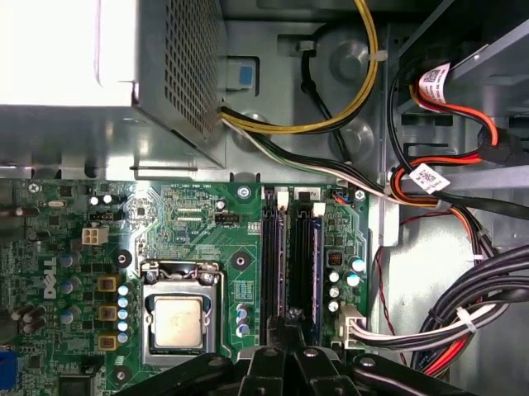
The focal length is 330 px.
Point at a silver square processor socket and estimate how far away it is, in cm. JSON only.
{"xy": [177, 329], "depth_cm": 20.2}
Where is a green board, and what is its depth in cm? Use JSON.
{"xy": [168, 223], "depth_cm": 20.7}
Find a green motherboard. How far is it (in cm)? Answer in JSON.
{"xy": [87, 247], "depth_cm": 20.6}
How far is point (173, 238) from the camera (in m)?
0.207
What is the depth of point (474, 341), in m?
0.227
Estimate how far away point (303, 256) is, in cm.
19.6
